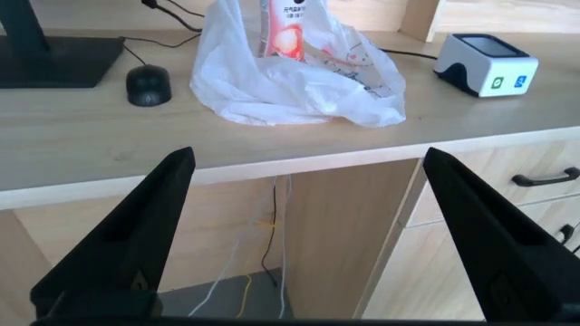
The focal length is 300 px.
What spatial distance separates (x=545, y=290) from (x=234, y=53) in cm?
35.8

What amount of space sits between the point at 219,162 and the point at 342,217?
0.40m

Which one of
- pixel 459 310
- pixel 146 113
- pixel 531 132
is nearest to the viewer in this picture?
pixel 146 113

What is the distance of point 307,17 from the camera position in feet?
1.64

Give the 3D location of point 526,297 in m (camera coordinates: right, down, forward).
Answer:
(0.059, 0.032, 0.074)

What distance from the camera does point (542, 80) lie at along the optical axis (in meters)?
0.57

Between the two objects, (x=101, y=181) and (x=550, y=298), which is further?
(x=101, y=181)

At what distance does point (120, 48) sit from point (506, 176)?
63.4cm

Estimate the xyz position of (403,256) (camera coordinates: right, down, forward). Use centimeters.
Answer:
(19.0, 14.6, 49.8)

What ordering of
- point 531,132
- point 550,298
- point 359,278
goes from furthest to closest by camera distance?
point 359,278 > point 531,132 > point 550,298

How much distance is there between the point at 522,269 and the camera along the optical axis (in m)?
0.07

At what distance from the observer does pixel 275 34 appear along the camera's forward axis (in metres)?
0.39

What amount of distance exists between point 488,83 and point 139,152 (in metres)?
0.48

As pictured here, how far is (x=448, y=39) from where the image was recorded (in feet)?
1.64

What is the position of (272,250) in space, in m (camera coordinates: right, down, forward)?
(-0.065, 0.311, 1.144)

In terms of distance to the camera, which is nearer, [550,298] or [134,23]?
[550,298]

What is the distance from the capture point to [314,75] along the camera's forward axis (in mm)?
291

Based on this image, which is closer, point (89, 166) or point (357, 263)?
point (89, 166)

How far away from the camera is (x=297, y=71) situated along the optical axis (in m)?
0.30

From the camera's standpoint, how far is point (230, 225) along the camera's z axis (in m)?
1.04

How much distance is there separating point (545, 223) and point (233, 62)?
0.66m

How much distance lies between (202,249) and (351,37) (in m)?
0.88

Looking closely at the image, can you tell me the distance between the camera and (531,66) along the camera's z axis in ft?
1.51
